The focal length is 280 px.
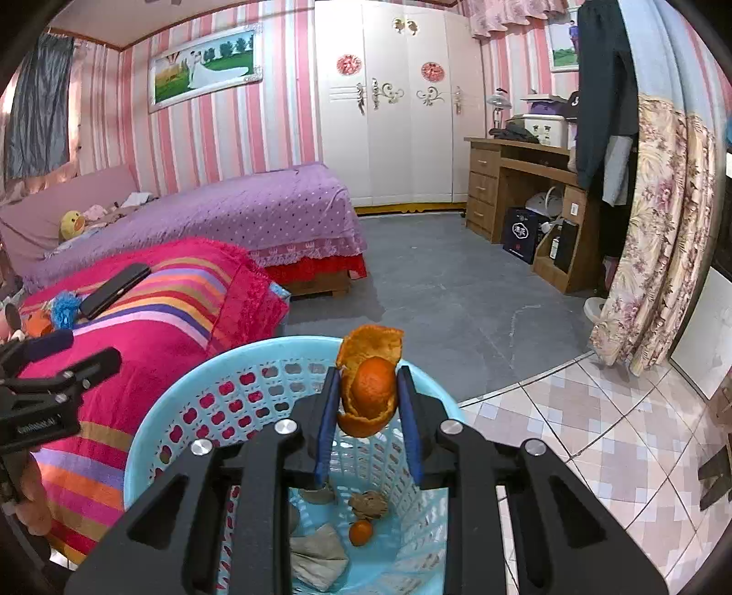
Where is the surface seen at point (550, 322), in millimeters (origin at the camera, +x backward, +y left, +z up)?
(-1030, -790, -96)

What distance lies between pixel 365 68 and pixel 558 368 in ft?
8.11

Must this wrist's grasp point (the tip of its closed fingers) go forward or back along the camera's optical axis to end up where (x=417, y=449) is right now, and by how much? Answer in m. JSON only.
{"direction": "back", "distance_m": 0.058}

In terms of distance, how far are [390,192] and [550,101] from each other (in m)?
1.58

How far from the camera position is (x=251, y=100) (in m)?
2.15

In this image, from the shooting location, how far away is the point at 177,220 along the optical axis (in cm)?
94.3

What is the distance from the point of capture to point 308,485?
0.206 feet

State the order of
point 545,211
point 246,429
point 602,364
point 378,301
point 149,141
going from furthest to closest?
1. point 149,141
2. point 545,211
3. point 378,301
4. point 602,364
5. point 246,429

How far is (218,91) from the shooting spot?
199.2 cm

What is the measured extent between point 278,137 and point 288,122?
185 mm

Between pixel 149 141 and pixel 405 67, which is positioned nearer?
pixel 405 67

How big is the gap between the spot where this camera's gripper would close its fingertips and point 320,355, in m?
0.13

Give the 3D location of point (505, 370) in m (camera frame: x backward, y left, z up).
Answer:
(-0.836, -0.457, -0.234)

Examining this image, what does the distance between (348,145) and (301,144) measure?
2.422 ft

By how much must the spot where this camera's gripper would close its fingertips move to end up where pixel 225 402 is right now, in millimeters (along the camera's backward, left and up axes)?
(-101, 135, -60)

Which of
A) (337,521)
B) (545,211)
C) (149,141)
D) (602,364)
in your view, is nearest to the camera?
(337,521)

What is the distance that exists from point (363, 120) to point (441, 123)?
0.72 meters

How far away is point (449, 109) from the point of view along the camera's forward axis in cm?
206.3

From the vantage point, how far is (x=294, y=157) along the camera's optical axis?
8.472ft

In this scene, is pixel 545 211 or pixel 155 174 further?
pixel 155 174

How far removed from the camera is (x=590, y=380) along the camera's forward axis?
0.73 meters

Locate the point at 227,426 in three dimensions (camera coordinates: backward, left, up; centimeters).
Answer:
(-23.4, 13.8, -12.4)

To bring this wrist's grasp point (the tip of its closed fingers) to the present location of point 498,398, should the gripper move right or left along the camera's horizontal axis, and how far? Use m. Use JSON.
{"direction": "right", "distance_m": 0.391}

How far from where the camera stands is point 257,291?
1.606 ft

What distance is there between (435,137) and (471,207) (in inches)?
31.24

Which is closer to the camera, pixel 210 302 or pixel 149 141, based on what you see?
pixel 210 302

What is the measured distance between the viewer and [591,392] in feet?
2.25
